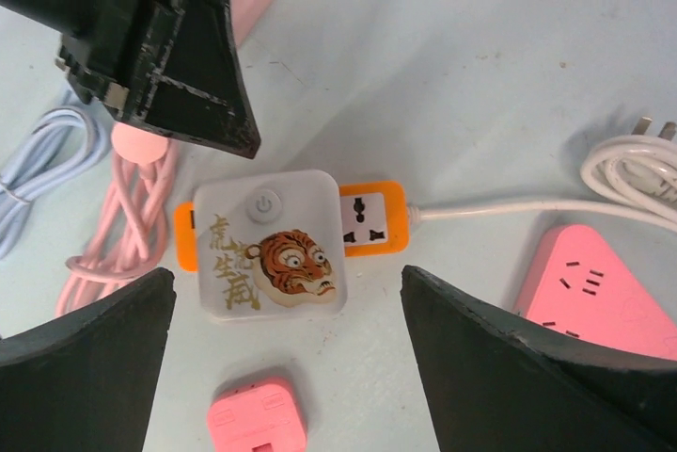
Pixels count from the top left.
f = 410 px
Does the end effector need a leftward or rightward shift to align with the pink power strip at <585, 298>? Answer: It's right for the pink power strip at <585, 298>.
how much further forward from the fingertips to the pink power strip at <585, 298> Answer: Close to 46 mm.
